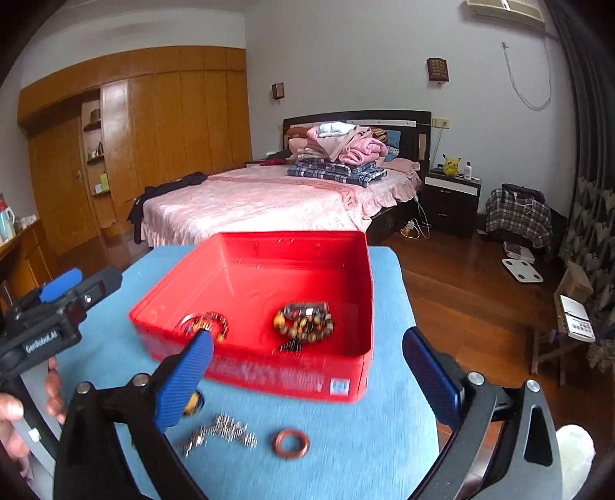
Input: i need the depth for the point at (457, 187)
Output: about 1.51 metres
Input: Along the viewing direction, how far away is the point at (318, 67)?
Output: about 2.15 metres
Input: Depth-wise, which is further back, the point at (408, 280) or the point at (346, 117)?
Output: the point at (346, 117)
Input: I'm trying to figure out if the point at (265, 96) or the point at (451, 319) is closer to the camera. Which?
Output: the point at (451, 319)
Input: the depth at the point at (367, 299)?
Output: about 0.23 metres
